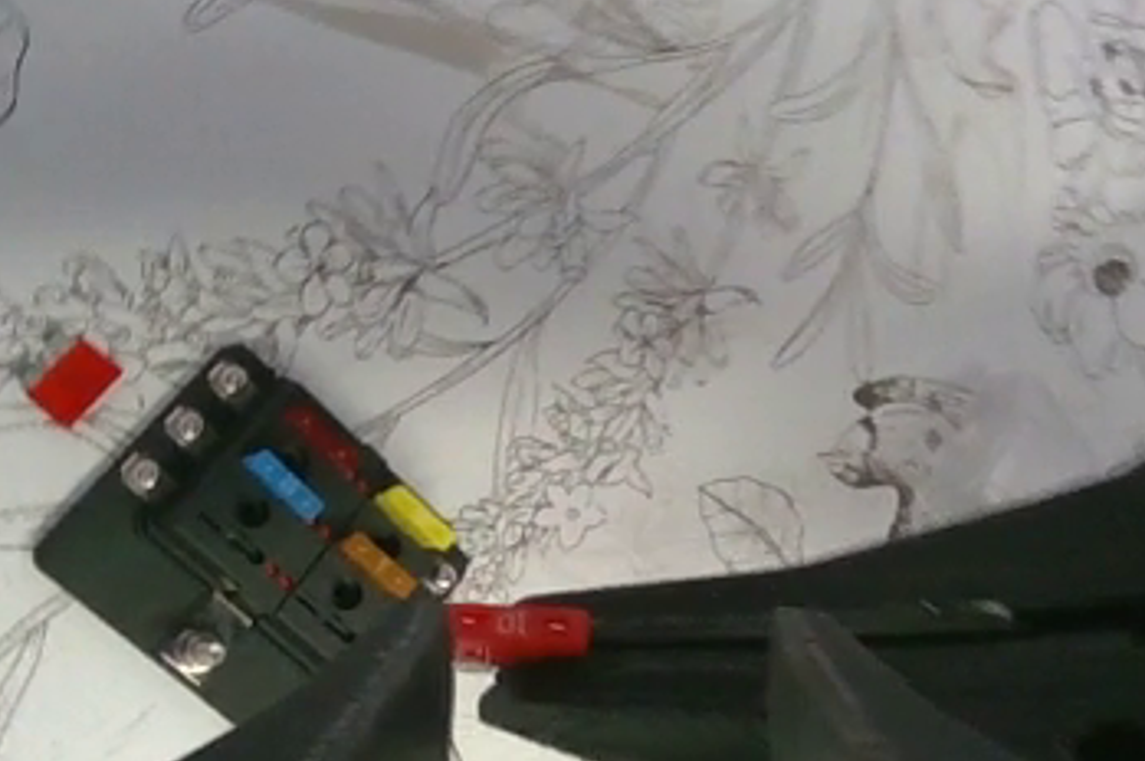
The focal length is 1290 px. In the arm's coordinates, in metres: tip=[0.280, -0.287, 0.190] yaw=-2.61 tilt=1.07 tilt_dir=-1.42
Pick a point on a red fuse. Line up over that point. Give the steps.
Red fuse: pixel (70, 382)
Spot straight below the gripper: (496, 626)
Offset right in the image ~ -0.023 m
Offset up in the image ~ 0.051 m
Image right, in the arm's axes = (cos(yaw), sin(yaw)) = (cos(-2.61), sin(-2.61)) = (-0.862, -0.507)
Image up, in the arm's axes = (-sin(yaw), cos(yaw)) = (0.507, -0.862)
Move = offset right * image right + offset up * image up = -0.023 * (-0.862, -0.507) + 0.051 * (0.507, -0.862) = (0.046, -0.032) m
Target = tip + move = (0.280, -0.287) + (0.046, -0.032) = (0.326, -0.319) m
Distance to move = sqrt(0.046**2 + (-0.032)**2) = 0.056 m
Lined up before the move (within 0.02 m)? 0.056 >= 0.02, so no
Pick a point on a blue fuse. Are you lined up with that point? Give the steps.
Blue fuse: pixel (267, 470)
Spot straight below the gripper: (496, 626)
Offset right in the image ~ 0.014 m, after correcting for the viewing angle (in raw pixels, the point is left of the landing spot)
Offset up in the image ~ 0.030 m
Image right, in the arm's axes = (cos(yaw), sin(yaw)) = (cos(-2.61), sin(-2.61)) = (-0.862, -0.507)
Image up, in the arm's axes = (-sin(yaw), cos(yaw)) = (0.507, -0.862)
Move = offset right * image right + offset up * image up = 0.014 * (-0.862, -0.507) + 0.030 * (0.507, -0.862) = (0.003, -0.033) m
Target = tip + move = (0.280, -0.287) + (0.003, -0.033) = (0.283, -0.320) m
Distance to move = sqrt(0.003**2 + (-0.033)**2) = 0.033 m
Lined up (within 0.02 m)? 0.033 >= 0.02, so no
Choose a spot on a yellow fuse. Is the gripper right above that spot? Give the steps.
Yellow fuse: pixel (398, 503)
Spot straight below the gripper: (496, 626)
Offset right in the image ~ 0.046 m, after correcting for the viewing angle (in raw pixels, the point is left of the landing spot)
Offset up in the image ~ 0.024 m
Image right, in the arm's axes = (cos(yaw), sin(yaw)) = (cos(-2.61), sin(-2.61)) = (-0.862, -0.507)
Image up, in the arm's axes = (-sin(yaw), cos(yaw)) = (0.507, -0.862)
Move = offset right * image right + offset up * image up = 0.046 * (-0.862, -0.507) + 0.024 * (0.507, -0.862) = (-0.027, -0.044) m
Target = tip + move = (0.280, -0.287) + (-0.027, -0.044) = (0.253, -0.331) m
Distance to move = sqrt((-0.027)**2 + (-0.044)**2) = 0.052 m
Lined up (within 0.02 m)? 0.052 >= 0.02, so no
